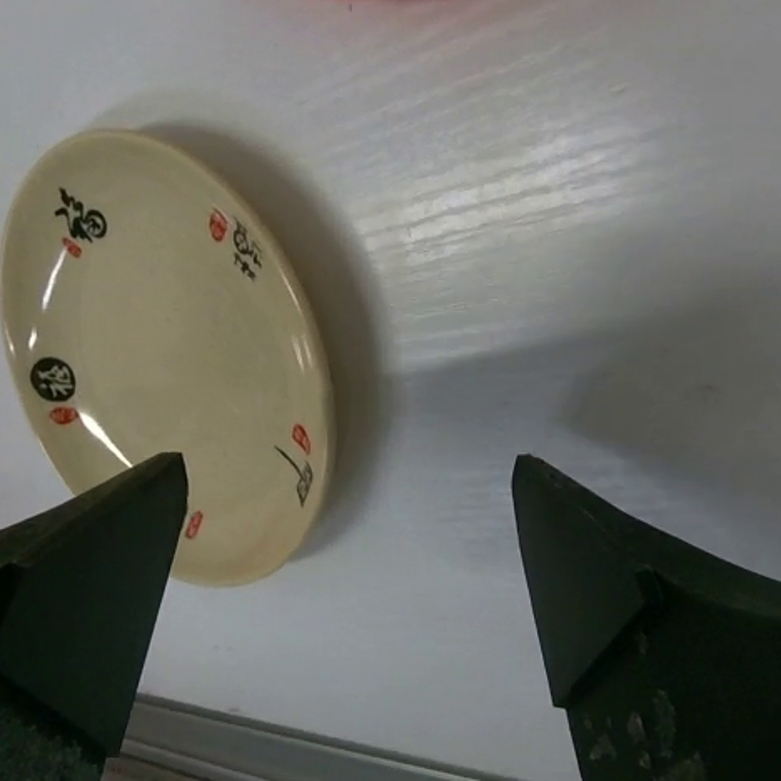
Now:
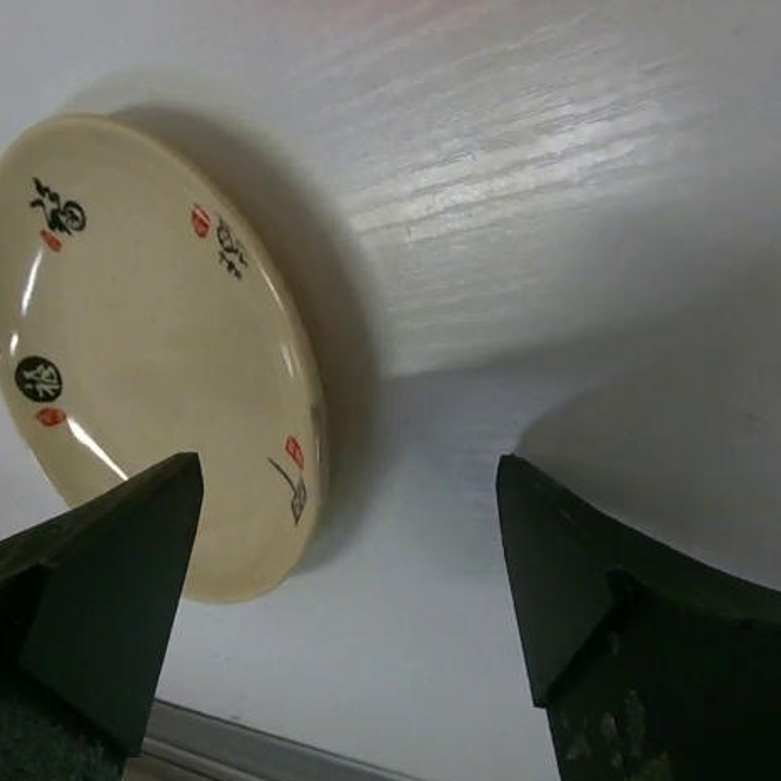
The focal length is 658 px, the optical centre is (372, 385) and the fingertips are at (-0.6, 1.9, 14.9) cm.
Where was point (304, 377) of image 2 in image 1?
[315, 368]
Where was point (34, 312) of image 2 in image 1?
[52, 315]
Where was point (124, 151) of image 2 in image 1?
[151, 161]
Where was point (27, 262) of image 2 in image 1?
[48, 268]
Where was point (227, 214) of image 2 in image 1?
[247, 218]
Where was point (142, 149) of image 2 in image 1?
[168, 159]
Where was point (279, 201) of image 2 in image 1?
[292, 207]
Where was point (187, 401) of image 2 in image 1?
[197, 396]
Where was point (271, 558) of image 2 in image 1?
[273, 542]
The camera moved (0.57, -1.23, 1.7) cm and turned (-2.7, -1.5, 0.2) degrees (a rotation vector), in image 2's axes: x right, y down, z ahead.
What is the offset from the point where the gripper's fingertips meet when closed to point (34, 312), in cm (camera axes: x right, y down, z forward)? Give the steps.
Same point in image 1: (52, 315)
Lens distortion: small
With the camera's turn undone = (52, 315) rotated by (2.7, 1.5, -0.2) degrees = (71, 286)
Disparity in x = 71 - 34 = 37 px
Pixels from centre = 71 - 372 = -301 px
Depth = (focal length · move right - pixels from centre · move ahead) / disparity = (658 · 0.57 - (-301) · 1.7) / 37 = (375.06 - (-511.7)) / 37 = 886.76 / 37 = 24.0 cm
Right of the camera ≈ -12.5 cm
Down from the camera ≈ -2.7 cm
Offset = (right, down, depth) - fingertips = (-12.5, -2.7, 24.0) - (-0.6, 1.9, 14.9) = (-11.9, -4.6, 9.1) cm
If I closed now, would that point be between the fingertips? no
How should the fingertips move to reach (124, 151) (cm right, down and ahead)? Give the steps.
Same point in image 1: (151, 161)
Lens distortion: small
With the camera's turn undone = (151, 161) rotated by (2.7, 1.5, -0.2) degrees = (166, 129)
Disparity in x = 166 - 124 = 42 px
Pixels from centre = 166 - 372 = -206 px
Depth = (focal length · move right - pixels from centre · move ahead) / disparity = (658 · 0.57 - (-206) · 1.7) / 42 = (375.06 - (-350.2)) / 42 = 725.26 / 42 = 17.3 cm
Right of the camera = (x - centre x) · depth / focal length = (124 - 372) · 17.3 / 658 = -6.5 cm
Down from the camera = (y - centre y) · depth / focal length = (151 - 385) · 17.3 / 658 = -6.2 cm
Offset = (right, down, depth) - fingertips = (-6.5, -6.2, 17.3) - (-0.6, 1.9, 14.9) = (-5.9, -8.1, 2.4) cm
If I closed now, would that point be between the fingertips? no
